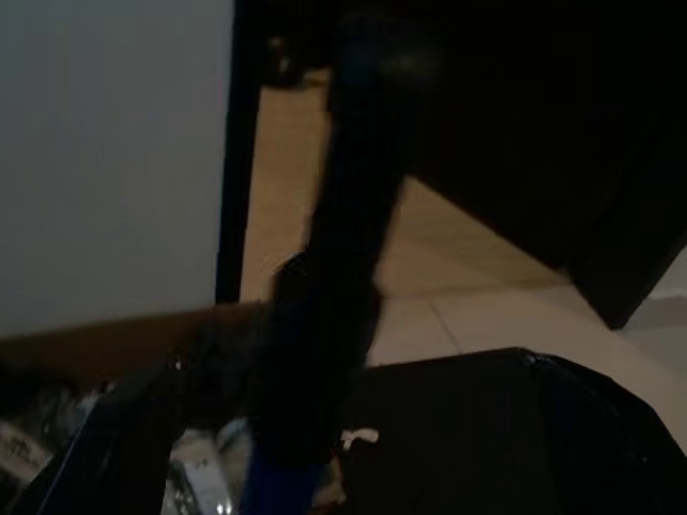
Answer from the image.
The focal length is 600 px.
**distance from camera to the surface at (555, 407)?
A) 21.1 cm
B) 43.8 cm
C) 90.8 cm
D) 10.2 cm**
D) 10.2 cm

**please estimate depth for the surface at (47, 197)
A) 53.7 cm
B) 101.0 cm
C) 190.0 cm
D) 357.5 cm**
A) 53.7 cm

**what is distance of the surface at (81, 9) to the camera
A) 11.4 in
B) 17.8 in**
B) 17.8 in

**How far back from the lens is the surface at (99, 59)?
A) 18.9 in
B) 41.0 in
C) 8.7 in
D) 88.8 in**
A) 18.9 in

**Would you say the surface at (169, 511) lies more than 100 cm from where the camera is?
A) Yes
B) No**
B) No

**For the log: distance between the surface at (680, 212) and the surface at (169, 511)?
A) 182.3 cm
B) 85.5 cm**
B) 85.5 cm

